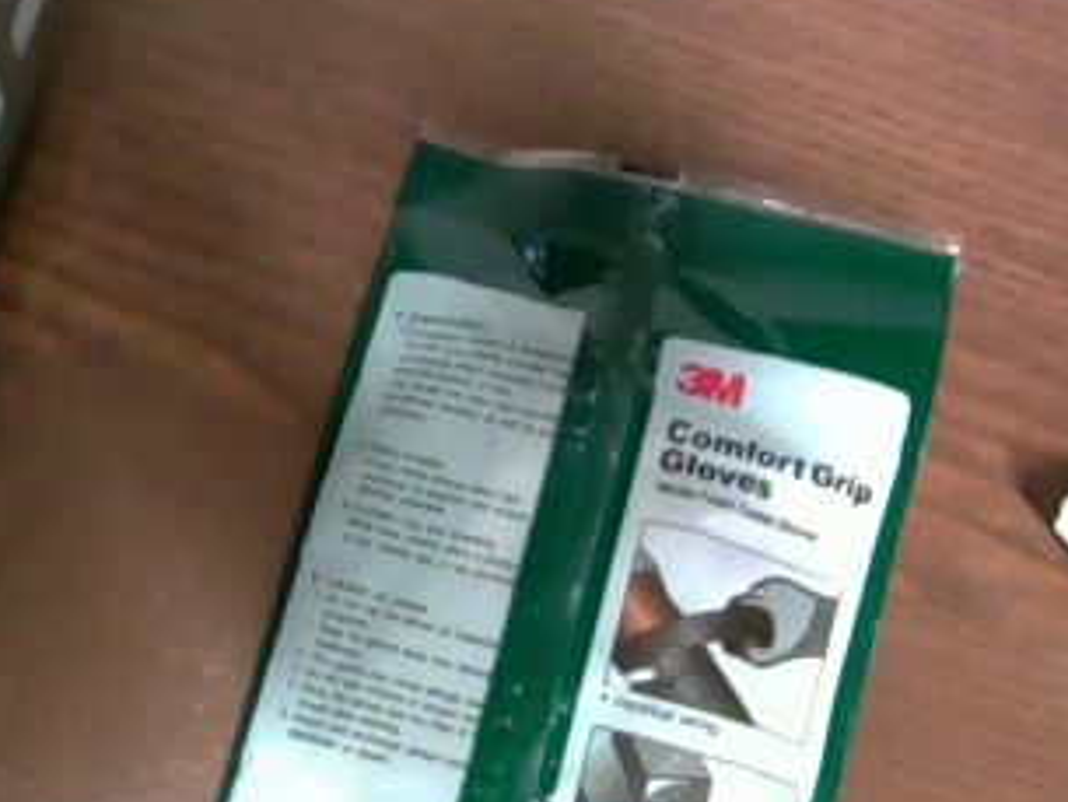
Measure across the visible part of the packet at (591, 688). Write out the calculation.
Physical size ≈ 13.2 cm
Endpoints: (276, 621), (845, 742)
Size in the image = √((845 − 276)² + (742 − 621)²) = 582 px
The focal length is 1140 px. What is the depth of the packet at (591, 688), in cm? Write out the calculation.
Depth = focal length × physical size / size in the image = 1140 × 13.2 / 582 = 25.9 cm
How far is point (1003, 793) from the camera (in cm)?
27.5
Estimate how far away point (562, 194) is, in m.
0.29
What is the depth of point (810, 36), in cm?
31.7
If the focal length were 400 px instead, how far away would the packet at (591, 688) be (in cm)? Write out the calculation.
Depth = focal length × physical size / size in the image = 400 × 13.2 / 582 = 9.1 cm
